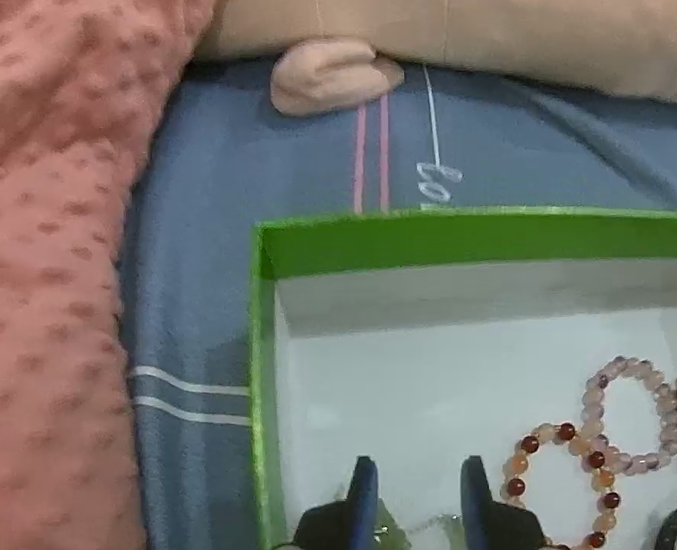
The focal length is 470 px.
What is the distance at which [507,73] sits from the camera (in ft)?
0.97

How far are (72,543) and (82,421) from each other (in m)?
0.04

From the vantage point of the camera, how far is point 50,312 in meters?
0.16

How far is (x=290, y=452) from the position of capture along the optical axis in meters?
0.18

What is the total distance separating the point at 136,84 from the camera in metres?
0.22

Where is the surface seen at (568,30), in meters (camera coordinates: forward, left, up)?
(0.246, -0.136, 0.163)

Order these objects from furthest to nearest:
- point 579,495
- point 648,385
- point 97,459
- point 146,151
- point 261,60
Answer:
point 261,60, point 146,151, point 648,385, point 579,495, point 97,459

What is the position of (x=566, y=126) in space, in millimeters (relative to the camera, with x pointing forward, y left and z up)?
(282, -148, 106)

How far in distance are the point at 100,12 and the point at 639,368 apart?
31.8cm

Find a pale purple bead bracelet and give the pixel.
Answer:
[629,414]

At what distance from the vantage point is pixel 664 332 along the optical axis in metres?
0.20

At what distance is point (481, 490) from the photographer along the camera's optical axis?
3.74 inches

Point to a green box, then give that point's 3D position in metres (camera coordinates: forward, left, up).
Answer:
(261,354), at (0.137, 0.023, -0.023)

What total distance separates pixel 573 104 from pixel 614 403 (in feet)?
0.71

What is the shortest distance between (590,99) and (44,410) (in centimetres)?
37.3

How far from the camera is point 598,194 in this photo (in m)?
0.26

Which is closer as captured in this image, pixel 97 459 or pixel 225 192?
pixel 97 459

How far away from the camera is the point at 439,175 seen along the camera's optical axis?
263 millimetres

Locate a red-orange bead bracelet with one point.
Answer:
(558, 484)

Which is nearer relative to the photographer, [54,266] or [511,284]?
[54,266]
